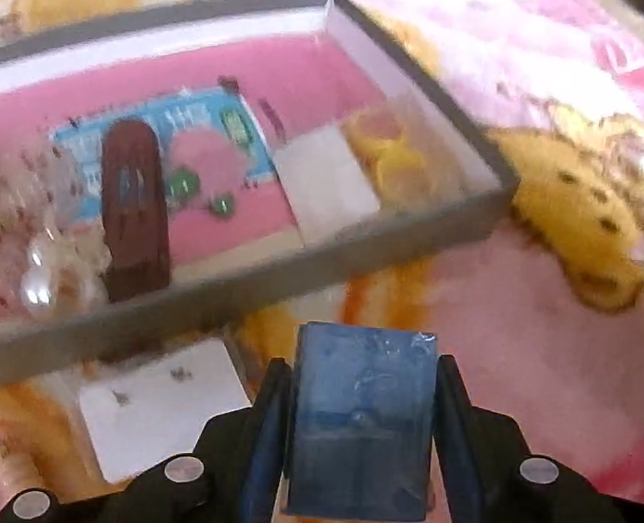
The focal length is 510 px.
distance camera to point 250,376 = 8 inches
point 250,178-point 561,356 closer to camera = point 561,356
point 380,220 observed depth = 9 inches
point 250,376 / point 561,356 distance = 6 inches
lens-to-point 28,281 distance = 7 inches
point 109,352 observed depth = 8 inches
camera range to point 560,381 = 8 inches
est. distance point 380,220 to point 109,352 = 5 inches
